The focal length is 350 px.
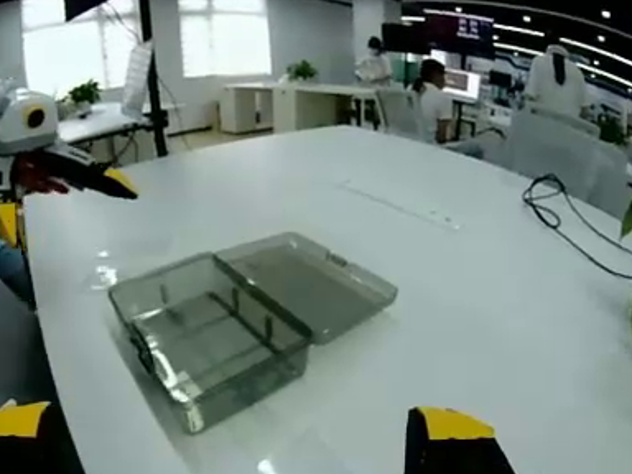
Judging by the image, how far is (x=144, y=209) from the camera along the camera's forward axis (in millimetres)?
558

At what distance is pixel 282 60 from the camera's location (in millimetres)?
5550

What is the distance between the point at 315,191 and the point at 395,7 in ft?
20.003

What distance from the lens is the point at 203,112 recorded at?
196.84 inches

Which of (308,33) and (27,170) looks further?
(308,33)

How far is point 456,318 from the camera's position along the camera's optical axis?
352 millimetres

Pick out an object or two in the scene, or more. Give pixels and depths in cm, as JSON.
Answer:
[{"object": "box", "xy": [214, 325], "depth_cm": 31.6}]

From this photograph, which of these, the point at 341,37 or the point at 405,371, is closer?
the point at 405,371

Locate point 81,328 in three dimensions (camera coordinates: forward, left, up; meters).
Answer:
(0.286, 0.234, -0.093)

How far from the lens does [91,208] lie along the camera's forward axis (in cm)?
56.6

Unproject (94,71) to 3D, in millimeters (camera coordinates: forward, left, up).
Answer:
(3671, 2861, 2367)

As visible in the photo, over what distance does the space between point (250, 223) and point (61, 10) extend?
5.114 metres

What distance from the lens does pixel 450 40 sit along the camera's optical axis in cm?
233.2

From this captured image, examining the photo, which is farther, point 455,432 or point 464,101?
point 464,101

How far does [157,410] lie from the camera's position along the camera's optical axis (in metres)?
0.221

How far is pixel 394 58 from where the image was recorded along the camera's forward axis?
3.844 metres

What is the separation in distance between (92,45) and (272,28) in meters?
2.982

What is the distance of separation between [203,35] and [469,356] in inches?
222.21
